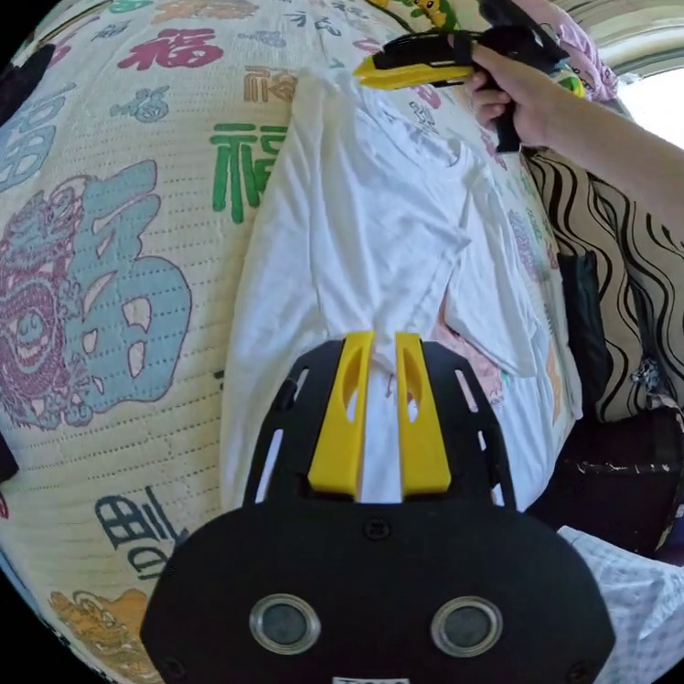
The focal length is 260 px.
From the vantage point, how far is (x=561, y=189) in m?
0.55

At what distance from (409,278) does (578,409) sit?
580mm

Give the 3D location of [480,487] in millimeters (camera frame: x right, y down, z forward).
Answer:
(35, 39, 55)

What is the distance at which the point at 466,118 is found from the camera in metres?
0.40

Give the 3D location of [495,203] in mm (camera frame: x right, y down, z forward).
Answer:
(245, -228, 331)

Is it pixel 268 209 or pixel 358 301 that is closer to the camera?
pixel 268 209

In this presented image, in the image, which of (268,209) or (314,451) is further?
(268,209)

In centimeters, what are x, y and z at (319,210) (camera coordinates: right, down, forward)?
(-2.0, -10.1, 18.5)

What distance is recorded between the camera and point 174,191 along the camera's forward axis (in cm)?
14.1

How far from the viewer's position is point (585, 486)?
0.40 m

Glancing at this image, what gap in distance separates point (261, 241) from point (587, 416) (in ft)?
3.38

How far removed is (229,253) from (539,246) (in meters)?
0.67

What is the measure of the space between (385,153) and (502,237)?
226mm

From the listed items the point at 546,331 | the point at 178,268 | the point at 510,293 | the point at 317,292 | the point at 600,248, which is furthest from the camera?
the point at 600,248

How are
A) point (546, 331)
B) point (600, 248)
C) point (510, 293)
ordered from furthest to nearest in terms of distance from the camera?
point (600, 248) → point (546, 331) → point (510, 293)

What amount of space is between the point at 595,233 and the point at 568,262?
1.295 feet

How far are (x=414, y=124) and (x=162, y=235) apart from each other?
33.8cm

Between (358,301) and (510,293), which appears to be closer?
(358,301)

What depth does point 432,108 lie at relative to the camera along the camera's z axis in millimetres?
315

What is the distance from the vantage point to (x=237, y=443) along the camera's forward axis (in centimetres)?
14.0

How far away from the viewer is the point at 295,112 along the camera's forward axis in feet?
0.62

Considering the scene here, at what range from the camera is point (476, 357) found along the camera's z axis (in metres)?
0.25

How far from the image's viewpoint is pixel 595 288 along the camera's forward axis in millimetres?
420
